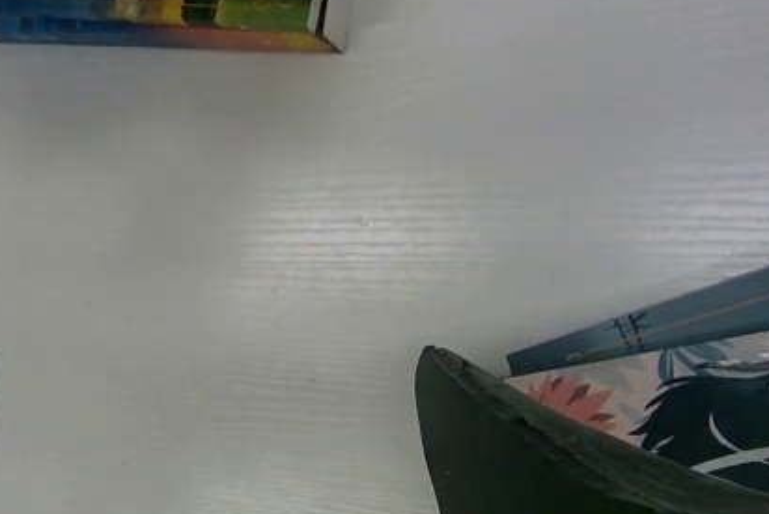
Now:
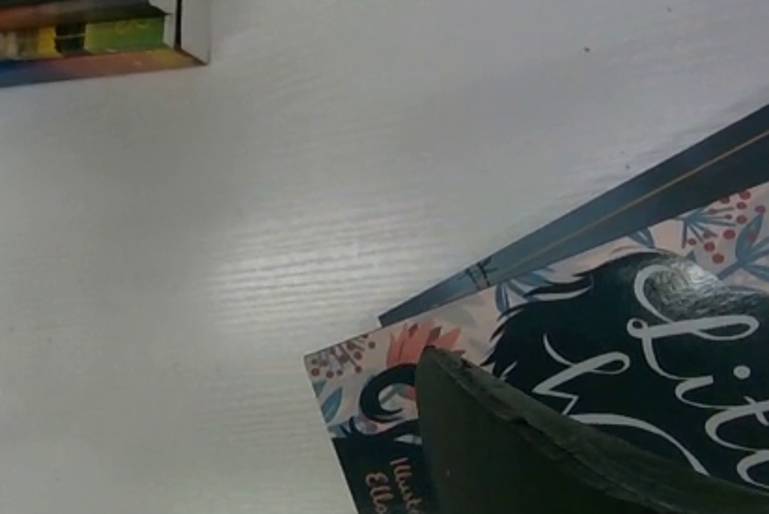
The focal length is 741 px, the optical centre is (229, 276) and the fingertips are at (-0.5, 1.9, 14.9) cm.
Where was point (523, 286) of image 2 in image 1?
[693, 357]
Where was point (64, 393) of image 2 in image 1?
[139, 380]
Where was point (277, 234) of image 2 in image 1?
[397, 248]
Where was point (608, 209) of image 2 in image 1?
out of view
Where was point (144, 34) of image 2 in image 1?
[285, 14]
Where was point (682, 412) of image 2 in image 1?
out of view
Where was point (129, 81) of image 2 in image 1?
[253, 59]
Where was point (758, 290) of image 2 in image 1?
out of view
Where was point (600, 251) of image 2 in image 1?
out of view
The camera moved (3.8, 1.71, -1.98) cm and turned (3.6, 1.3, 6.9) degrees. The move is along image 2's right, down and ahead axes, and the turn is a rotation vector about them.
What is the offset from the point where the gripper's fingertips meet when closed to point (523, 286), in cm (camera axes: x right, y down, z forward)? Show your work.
In image 1: (693, 357)
Lens distortion: small
Without the rotation = (693, 357) rotated by (-3.6, -1.3, -6.9) degrees = (682, 348)
Shift in x = 682 - 523 = 159 px
Pixels from centre = 682 - 229 = 453 px
Depth = (focal length · move right - pixels from centre · move ahead) / shift = (741 · 3.8 - 453 · (-1.98)) / 159 = (2815.8 - (-896.94)) / 159 = 3712.74 / 159 = 23.4 cm
Right of the camera = (x - centre x) · depth / focal length = (523 - 229) · 23.4 / 741 = 9.3 cm
Down from the camera = (y - centre y) · depth / focal length = (286 - 276) · 23.4 / 741 = 0.3 cm
From the fingertips = (right, down, depth) - fingertips = (9.3, 0.3, 23.4) - (-0.5, 1.9, 14.9) = (9.8, -1.6, 8.5) cm
Is that point where the fingertips would close? no
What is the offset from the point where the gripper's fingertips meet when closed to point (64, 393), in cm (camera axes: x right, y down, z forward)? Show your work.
In image 1: (139, 380)
Lens distortion: small
Without the rotation = (139, 380) rotated by (-3.6, -1.3, -6.9) degrees = (137, 439)
Shift in x = 137 - 64 = 73 px
Pixels from centre = 137 - 229 = -92 px
Depth = (focal length · move right - pixels from centre · move ahead) / shift = (741 · 3.8 - (-92) · (-1.98)) / 73 = (2815.8 - 182.16) / 73 = 2633.64 / 73 = 36.1 cm
Right of the camera = (x - centre x) · depth / focal length = (64 - 229) · 36.1 / 741 = -8.0 cm
Down from the camera = (y - centre y) · depth / focal length = (393 - 276) · 36.1 / 741 = 5.7 cm
From the fingertips = (right, down, depth) - fingertips = (-8.0, 5.7, 36.1) - (-0.5, 1.9, 14.9) = (-7.5, 3.8, 21.2) cm
Is that point where the fingertips would close? no
